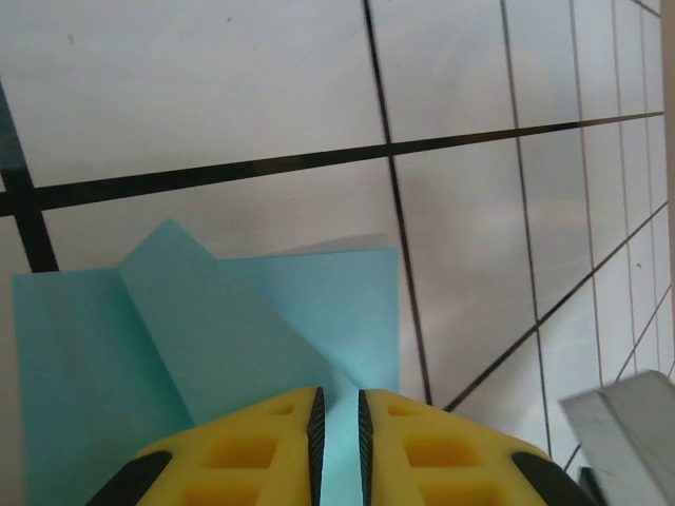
Prompt: Looking at this photo, would you say the spot at column 147, row 456 is nearer to the camera than the spot at column 297, row 384?
a: No b: Yes
Response: b

Prompt: Looking at this photo, would you say the spot at column 555, row 341 is nearer to the camera than the spot at column 620, row 137?
a: No b: Yes
Response: b

Prompt: Looking at this photo, would you say the spot at column 133, row 381 is nearer to the camera than the spot at column 361, row 233?
a: No b: Yes
Response: b

